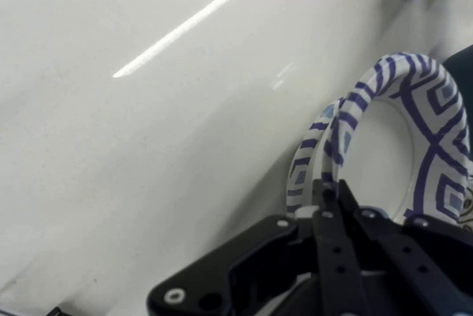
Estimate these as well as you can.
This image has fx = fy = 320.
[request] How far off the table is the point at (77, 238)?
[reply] Roughly 0.0 centimeters
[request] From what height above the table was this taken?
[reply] Roughly 17.7 centimeters
